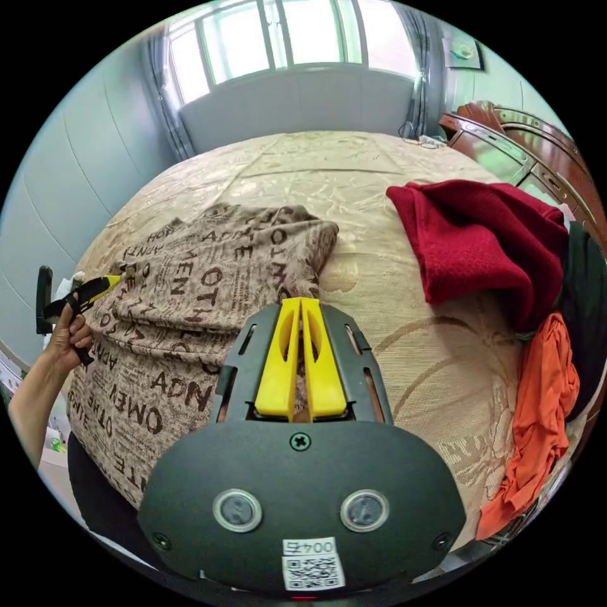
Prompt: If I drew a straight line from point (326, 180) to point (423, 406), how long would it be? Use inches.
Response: 23.9 inches

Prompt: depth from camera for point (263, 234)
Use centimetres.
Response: 31.7 centimetres

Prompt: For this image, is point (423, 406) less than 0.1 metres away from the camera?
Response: No

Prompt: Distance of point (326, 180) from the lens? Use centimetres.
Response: 46.3 centimetres

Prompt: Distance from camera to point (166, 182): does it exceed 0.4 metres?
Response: Yes

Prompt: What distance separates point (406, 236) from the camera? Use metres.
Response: 0.328 metres

